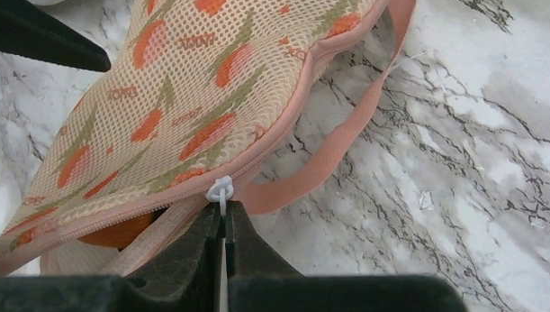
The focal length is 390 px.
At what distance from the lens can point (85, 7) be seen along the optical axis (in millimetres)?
303

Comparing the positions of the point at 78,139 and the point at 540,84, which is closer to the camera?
the point at 78,139

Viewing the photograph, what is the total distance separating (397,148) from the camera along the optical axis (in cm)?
23.9

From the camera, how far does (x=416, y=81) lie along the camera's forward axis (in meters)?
0.247

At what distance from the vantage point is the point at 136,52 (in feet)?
0.683

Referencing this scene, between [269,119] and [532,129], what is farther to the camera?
[532,129]

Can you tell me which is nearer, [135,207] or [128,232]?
[135,207]

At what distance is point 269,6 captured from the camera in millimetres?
199

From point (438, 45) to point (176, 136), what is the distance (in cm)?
17.6

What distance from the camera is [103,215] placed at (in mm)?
128

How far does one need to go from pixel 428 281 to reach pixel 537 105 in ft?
0.798

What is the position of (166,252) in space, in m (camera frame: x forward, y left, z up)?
(0.090, 0.026, -0.023)

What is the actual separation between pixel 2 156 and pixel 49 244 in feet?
0.673

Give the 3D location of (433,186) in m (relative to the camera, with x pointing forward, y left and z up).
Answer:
(0.230, -0.090, -0.017)

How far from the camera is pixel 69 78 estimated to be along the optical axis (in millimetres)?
288

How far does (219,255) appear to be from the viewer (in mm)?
89

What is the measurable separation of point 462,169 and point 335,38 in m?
0.112
